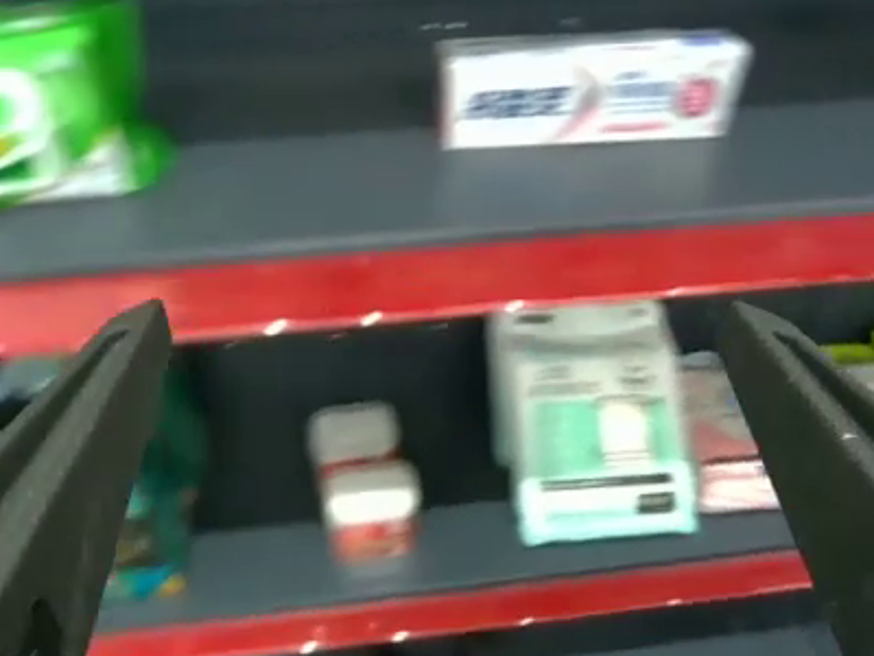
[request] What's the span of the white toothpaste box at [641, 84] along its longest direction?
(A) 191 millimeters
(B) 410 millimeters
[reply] (A) 191 millimeters
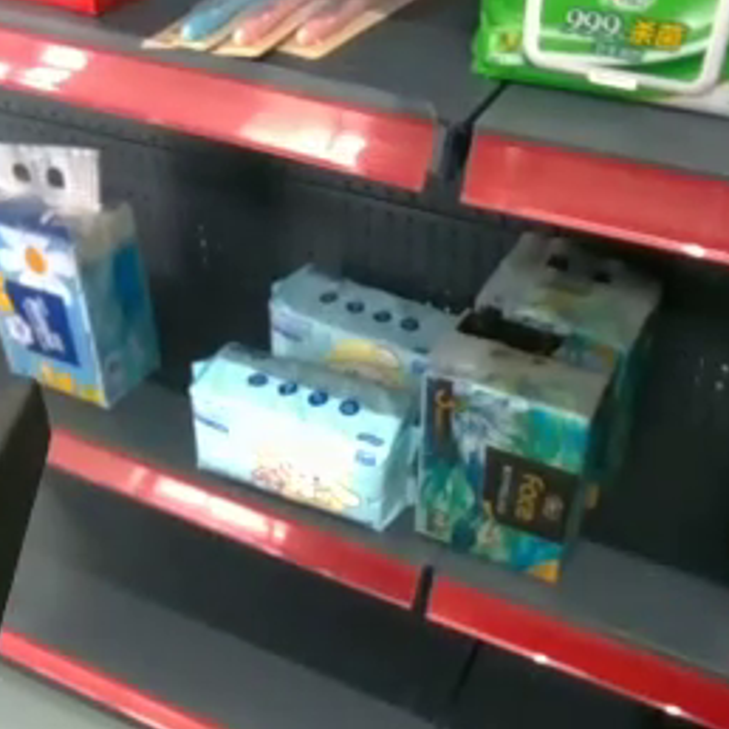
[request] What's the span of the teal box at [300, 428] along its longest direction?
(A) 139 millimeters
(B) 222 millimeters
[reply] (B) 222 millimeters
